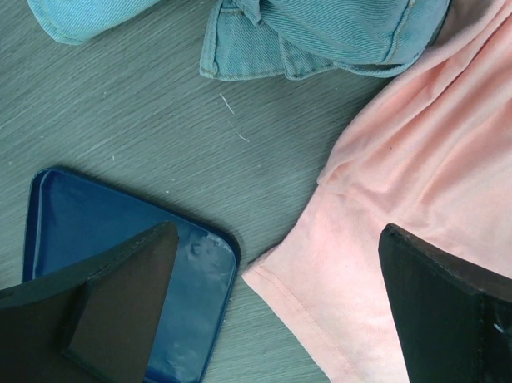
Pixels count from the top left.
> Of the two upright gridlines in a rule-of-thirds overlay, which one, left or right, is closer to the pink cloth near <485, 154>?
right
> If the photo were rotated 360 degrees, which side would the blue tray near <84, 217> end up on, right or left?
left
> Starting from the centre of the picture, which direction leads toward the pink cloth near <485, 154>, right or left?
right
